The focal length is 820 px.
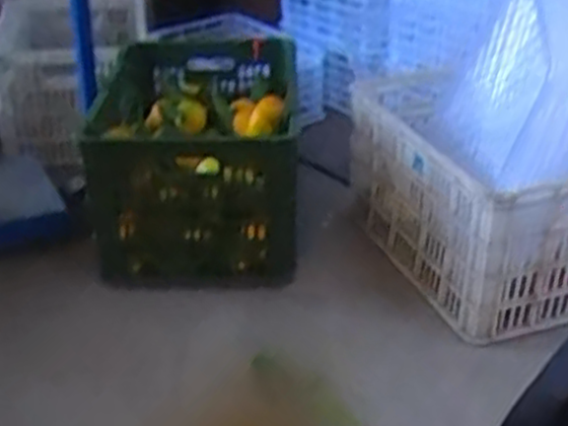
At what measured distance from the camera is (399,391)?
1157mm

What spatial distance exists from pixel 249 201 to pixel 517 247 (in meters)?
0.411

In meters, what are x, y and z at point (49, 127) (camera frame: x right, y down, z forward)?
(-0.461, -0.168, 1.593)

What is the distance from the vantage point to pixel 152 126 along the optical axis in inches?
52.19

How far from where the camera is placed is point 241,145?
1303 millimetres

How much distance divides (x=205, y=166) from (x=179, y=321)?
9.56 inches

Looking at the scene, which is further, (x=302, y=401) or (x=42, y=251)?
(x=42, y=251)

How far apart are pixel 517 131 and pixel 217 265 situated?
522mm

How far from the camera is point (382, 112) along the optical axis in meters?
1.366

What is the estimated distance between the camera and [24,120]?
1.523m

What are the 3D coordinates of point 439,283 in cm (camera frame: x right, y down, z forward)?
(24.5, 11.1, 129.0)

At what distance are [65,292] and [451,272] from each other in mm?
595

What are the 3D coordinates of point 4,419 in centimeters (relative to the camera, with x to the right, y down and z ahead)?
(-38.8, 28.7, 111.0)

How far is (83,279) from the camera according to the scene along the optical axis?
126.1 centimetres

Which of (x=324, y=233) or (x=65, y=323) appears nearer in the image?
(x=65, y=323)

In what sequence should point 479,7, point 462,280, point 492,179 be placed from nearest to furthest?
point 492,179
point 462,280
point 479,7

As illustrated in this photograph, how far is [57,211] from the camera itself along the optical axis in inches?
53.42

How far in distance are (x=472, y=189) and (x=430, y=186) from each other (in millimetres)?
114

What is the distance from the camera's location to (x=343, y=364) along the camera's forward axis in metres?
1.196

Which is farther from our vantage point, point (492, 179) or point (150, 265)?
point (150, 265)

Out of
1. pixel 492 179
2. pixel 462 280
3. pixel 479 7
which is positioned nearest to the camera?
pixel 492 179

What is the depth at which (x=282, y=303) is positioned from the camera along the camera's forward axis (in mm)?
1294

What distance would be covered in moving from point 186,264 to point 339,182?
37.7 centimetres
